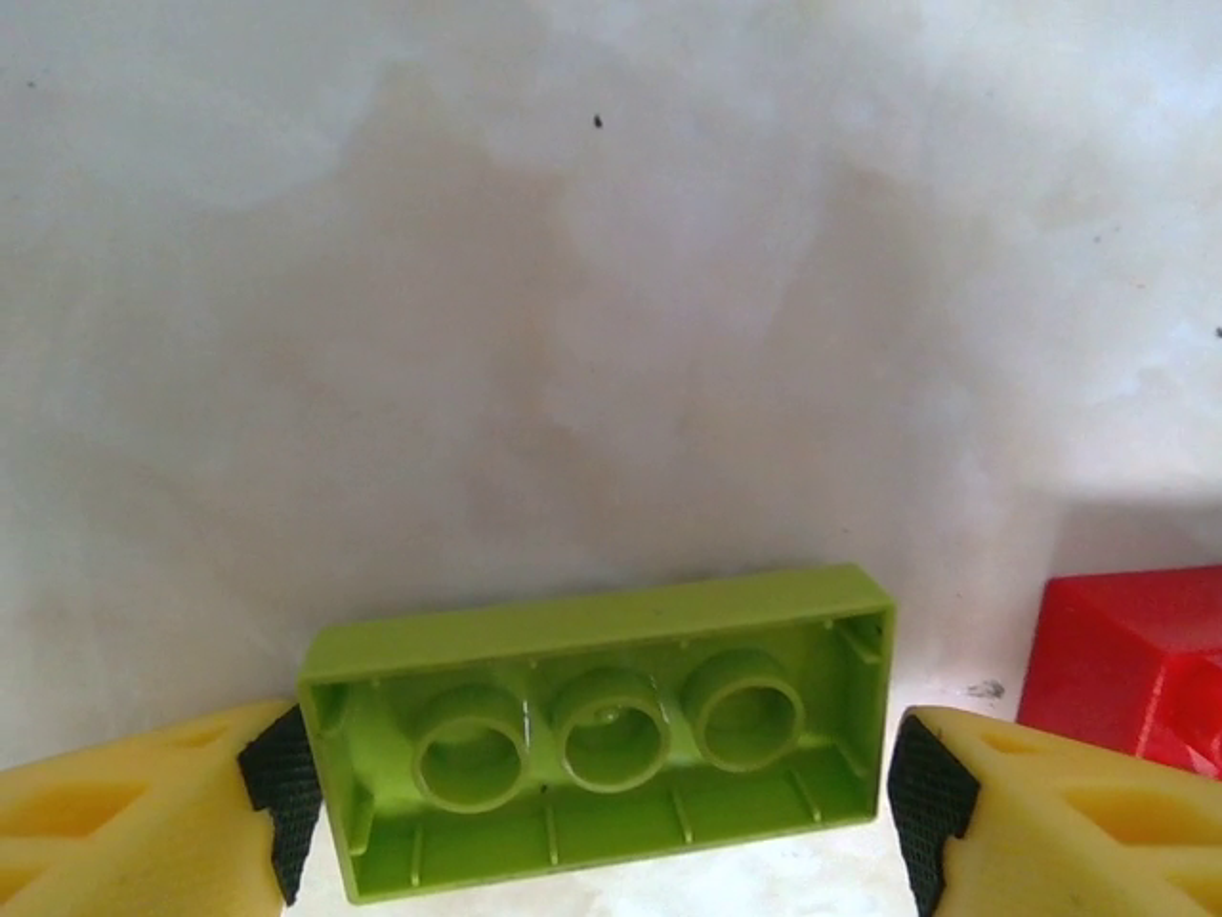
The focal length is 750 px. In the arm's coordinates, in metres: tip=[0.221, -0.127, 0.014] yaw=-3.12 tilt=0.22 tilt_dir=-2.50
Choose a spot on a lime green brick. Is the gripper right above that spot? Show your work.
Lime green brick: at (602, 726)
Where the gripper would land: (604, 739)
Offset right in the picture ≈ -0.001 m
Offset up in the picture ≈ 0.004 m
Picture right, in the arm's axes = (cos(yaw), sin(yaw)) = (cos(-3.12), sin(-3.12)) = (-1.000, -0.022)
Picture up, in the arm's axes = (-sin(yaw), cos(yaw)) = (0.022, -1.000)
Move = offset right * picture right + offset up * picture up = -0.001 * (-1.000, -0.022) + 0.004 * (0.022, -1.000) = (0.001, -0.004) m
Goal = tip + move = (0.221, -0.127) + (0.001, -0.004) = (0.222, -0.131) m
Length of the move = sqrt(0.001^2 + (-0.004)^2) = 0.004 m
Lined up (within 0.02 m)? 0.004 < 0.02, so yes
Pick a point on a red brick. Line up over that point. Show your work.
Red brick: at (1127, 660)
Where the gripper would land: (604, 739)
Offset right in the picture ≈ 0.061 m
Offset up in the picture ≈ 0.012 m
Picture right, in the arm's axes = (cos(yaw), sin(yaw)) = (cos(-3.12), sin(-3.12)) = (-1.000, -0.022)
Picture up, in the arm's axes = (-sin(yaw), cos(yaw)) = (0.022, -1.000)
Move = offset right * picture right + offset up * picture up = 0.061 * (-1.000, -0.022) + 0.012 * (0.022, -1.000) = (-0.061, -0.013) m
Goal = tip + move = (0.221, -0.127) + (-0.061, -0.013) = (0.160, -0.140) m
Length of the move = sqrt((-0.061)^2 + (-0.013)^2) = 0.062 m
Already lined up (within 0.02 m)? 0.062 >= 0.02, so no
